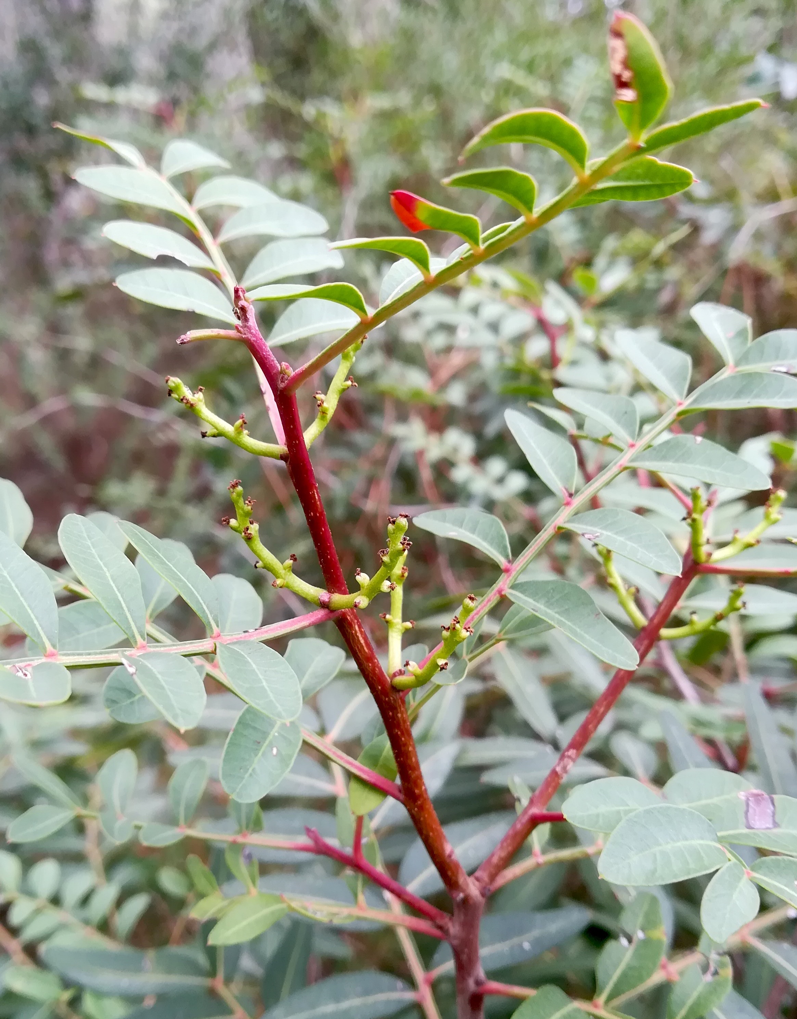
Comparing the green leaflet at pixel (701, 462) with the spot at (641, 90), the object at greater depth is the green leaflet at pixel (701, 462).
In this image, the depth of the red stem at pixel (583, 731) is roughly sixteen centimetres.
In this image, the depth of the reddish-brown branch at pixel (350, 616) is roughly thirteen centimetres.
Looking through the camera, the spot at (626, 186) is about ten centimetres away.
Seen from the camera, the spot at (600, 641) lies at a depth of thirteen centimetres.
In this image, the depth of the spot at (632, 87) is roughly nine centimetres.
